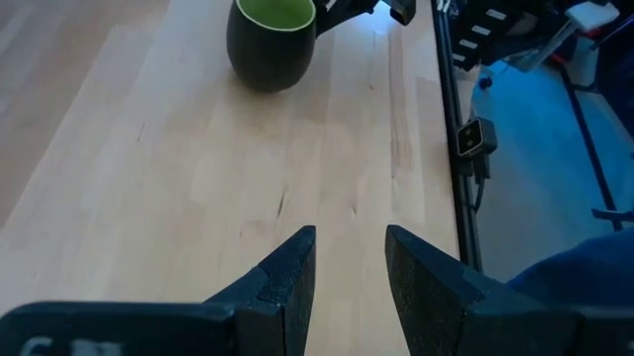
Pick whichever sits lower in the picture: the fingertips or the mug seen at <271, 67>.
the fingertips

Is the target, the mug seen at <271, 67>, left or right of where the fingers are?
left

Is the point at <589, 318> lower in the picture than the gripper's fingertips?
yes

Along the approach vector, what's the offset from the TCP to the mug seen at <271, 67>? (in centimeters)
29.1

